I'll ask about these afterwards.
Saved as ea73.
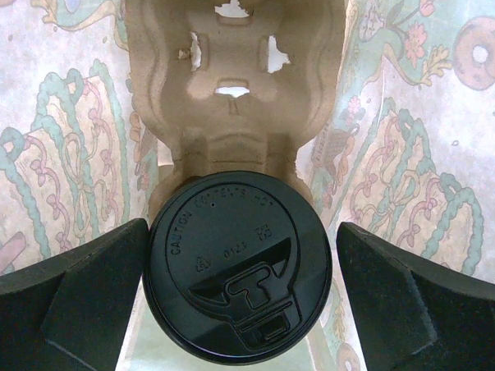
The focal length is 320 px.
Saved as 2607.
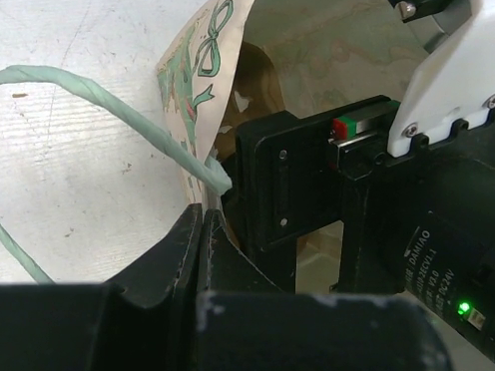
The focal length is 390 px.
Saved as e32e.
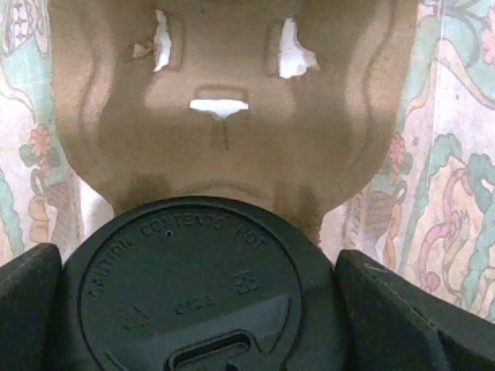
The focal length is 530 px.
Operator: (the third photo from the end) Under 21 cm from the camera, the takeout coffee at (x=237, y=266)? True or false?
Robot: True
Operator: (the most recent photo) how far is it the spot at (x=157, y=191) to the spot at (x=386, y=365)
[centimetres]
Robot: Approximately 9.5 cm
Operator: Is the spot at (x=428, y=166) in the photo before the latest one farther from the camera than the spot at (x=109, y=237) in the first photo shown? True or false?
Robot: True
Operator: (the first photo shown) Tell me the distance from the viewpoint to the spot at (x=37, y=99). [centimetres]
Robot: Approximately 22.4 cm
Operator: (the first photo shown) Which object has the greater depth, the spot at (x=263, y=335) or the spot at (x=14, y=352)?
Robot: The spot at (x=263, y=335)
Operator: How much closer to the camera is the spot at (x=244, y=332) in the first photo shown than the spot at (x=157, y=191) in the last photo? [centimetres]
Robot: 3.2 cm
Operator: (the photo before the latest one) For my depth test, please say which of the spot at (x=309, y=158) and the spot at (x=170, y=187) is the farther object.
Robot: The spot at (x=170, y=187)
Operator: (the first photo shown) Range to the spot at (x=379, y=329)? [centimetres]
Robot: Approximately 10.2 cm
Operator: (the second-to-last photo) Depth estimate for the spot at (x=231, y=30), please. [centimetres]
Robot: Approximately 13.3 cm
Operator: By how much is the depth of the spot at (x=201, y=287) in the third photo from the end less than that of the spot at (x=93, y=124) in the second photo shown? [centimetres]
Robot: 20.6 cm
